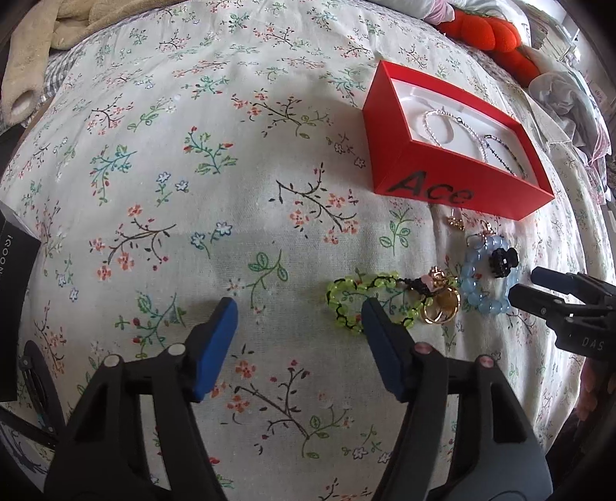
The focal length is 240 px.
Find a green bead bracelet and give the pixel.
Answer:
[346,305]

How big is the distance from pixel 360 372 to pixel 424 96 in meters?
0.208

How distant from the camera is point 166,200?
0.127 m

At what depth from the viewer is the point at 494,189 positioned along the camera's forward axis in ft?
0.413

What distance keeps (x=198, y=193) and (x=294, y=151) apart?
6.8 cm

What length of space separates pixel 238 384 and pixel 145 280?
75mm

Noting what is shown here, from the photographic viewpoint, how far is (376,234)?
0.463 feet

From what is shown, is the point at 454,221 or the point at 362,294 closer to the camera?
the point at 362,294

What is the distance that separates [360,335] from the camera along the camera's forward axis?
0.399ft

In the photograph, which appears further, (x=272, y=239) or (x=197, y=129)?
(x=197, y=129)

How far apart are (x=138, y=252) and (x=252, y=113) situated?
0.128 meters

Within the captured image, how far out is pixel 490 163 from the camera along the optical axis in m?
0.138

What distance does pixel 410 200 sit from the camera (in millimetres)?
158

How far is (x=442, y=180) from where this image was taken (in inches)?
5.15

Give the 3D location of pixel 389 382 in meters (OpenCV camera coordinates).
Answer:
(0.034, 0.052, 0.073)

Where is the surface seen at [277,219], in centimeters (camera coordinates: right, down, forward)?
(-1.1, -1.3, 13.2)

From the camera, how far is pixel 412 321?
0.417 feet

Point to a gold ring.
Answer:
(442,307)

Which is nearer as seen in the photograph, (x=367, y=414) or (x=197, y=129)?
(x=367, y=414)
